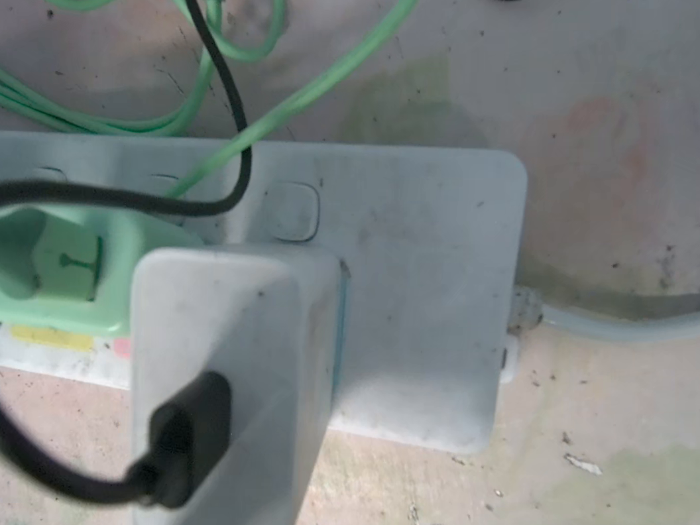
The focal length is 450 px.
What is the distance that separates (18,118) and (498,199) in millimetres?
184

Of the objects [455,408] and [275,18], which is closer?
[455,408]

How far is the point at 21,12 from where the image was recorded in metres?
0.17

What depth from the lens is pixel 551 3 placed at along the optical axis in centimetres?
14.4

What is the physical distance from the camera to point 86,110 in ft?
0.55

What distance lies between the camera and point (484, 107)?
0.15m

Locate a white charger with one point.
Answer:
(242, 397)

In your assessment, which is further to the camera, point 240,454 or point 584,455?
point 584,455

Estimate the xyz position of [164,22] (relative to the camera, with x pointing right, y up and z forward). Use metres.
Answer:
(-0.067, 0.080, 0.161)

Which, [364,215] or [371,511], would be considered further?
[371,511]

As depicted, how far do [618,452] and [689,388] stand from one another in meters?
0.03

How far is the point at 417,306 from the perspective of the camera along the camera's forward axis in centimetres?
12.0

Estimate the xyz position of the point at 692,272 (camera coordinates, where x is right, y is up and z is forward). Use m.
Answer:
(0.100, -0.003, 0.144)

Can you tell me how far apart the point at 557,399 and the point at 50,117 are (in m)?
0.21

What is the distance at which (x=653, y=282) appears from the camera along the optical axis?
0.15 metres

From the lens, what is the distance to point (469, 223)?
11.7 centimetres

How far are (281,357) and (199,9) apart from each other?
5.14 inches

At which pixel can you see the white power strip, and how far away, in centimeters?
(414, 266), 12.0 centimeters

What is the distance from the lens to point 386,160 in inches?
4.73
